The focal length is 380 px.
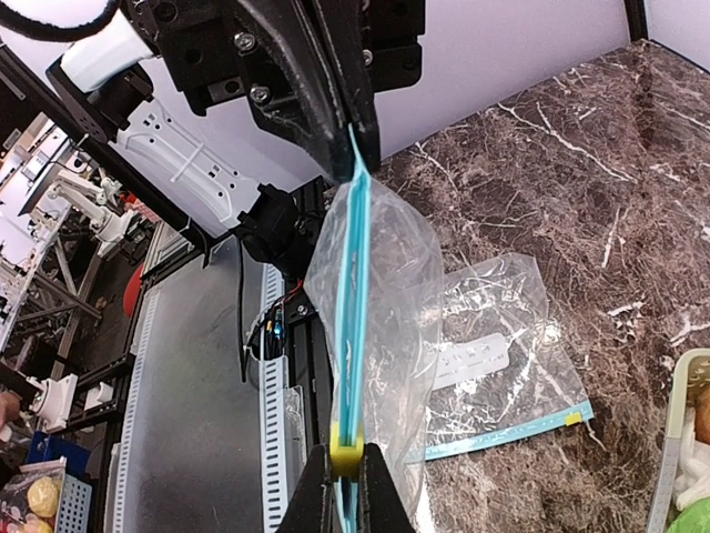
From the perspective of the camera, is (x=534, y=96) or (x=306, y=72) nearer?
(x=306, y=72)

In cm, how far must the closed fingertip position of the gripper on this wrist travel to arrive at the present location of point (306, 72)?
9.6

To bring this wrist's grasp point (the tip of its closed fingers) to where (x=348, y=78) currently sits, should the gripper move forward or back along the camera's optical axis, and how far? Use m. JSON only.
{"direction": "back", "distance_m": 0.019}

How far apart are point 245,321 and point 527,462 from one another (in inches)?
17.82

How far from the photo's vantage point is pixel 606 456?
24.4 cm

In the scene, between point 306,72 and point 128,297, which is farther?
point 128,297

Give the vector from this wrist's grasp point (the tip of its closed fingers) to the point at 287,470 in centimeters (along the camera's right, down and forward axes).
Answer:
(-6.6, 18.4, 30.5)

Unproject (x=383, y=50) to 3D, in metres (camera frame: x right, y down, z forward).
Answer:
(0.015, -0.084, 0.131)

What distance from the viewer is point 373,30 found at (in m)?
0.127

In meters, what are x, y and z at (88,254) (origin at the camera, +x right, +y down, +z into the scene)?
(-2.693, -0.131, 3.376)

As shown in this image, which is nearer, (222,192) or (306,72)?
(306,72)

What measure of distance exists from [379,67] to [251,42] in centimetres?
5.5

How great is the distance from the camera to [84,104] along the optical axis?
1.088 feet

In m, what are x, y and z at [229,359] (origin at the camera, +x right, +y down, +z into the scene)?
(-0.180, 0.143, 0.563)

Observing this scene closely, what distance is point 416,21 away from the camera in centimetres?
12.7

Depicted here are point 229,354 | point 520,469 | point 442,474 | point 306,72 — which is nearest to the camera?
point 306,72

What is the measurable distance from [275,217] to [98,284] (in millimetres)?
3801

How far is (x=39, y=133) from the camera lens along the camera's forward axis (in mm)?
3238

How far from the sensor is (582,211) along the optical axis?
1.262ft

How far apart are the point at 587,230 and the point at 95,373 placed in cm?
98.9

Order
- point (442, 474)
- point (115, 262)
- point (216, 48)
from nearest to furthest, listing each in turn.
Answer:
point (216, 48), point (442, 474), point (115, 262)

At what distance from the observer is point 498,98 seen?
58.8cm

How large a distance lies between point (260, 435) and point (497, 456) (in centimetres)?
29.2

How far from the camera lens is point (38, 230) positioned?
2.858 metres

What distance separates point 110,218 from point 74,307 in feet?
8.156

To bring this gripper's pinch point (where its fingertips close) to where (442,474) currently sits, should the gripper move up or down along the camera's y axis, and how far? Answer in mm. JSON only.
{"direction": "down", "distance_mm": 144}

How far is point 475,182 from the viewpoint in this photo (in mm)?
502
